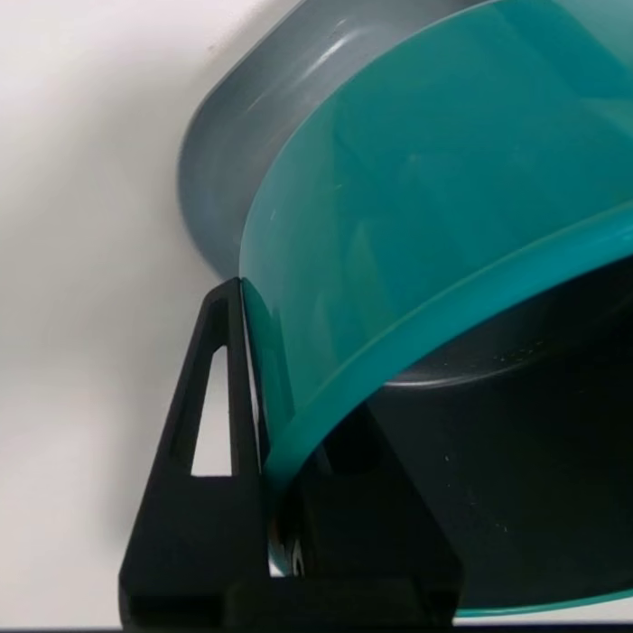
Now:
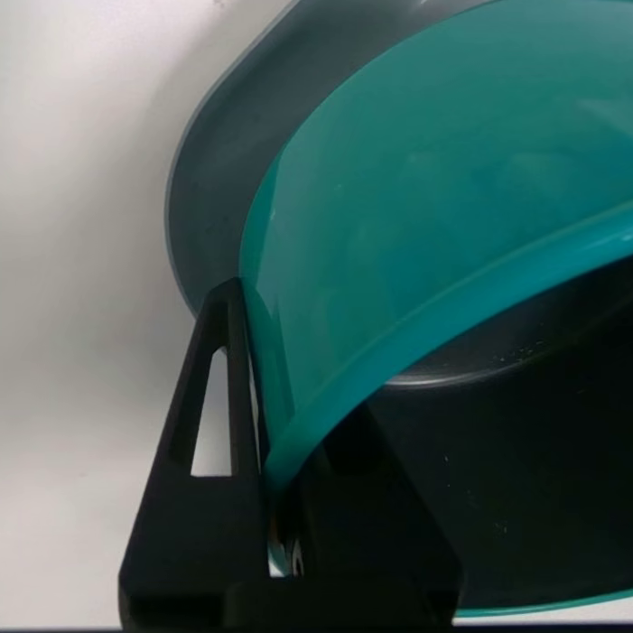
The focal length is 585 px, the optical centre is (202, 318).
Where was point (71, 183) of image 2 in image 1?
[116, 166]
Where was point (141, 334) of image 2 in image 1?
[162, 278]
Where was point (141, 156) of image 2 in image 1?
[166, 147]
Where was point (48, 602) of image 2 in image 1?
[76, 513]
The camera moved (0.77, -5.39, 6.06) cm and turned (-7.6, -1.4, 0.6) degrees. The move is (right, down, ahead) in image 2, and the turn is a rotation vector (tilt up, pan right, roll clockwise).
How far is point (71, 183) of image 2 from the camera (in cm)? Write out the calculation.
In image 1: (116, 166)
Lens distortion: small
Without the rotation = (116, 166) rotated by (7.6, 1.4, -0.6) degrees = (125, 81)
Disparity in y = 81 - 183 = -102 px
Pixels from centre = 81 - 318 = -237 px
Depth = (focal length * move down - pixels from centre * move ahead) / disparity = (585 * (-5.39) - (-237) * 6.06) / (-102) = (-3153.15 - (-1436.22)) / (-102) = -1716.93 / (-102) = 16.8 cm
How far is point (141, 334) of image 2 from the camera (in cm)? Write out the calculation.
In image 1: (162, 278)
Lens distortion: small
Without the rotation = (162, 278) rotated by (7.6, 1.4, -0.6) degrees = (175, 199)
Disparity in y = 199 - 334 = -135 px
Pixels from centre = 199 - 318 = -119 px
Depth = (focal length * move down - pixels from centre * move ahead) / disparity = (585 * (-5.39) - (-119) * 6.06) / (-135) = (-3153.15 - (-721.14)) / (-135) = -2432.01 / (-135) = 18.0 cm
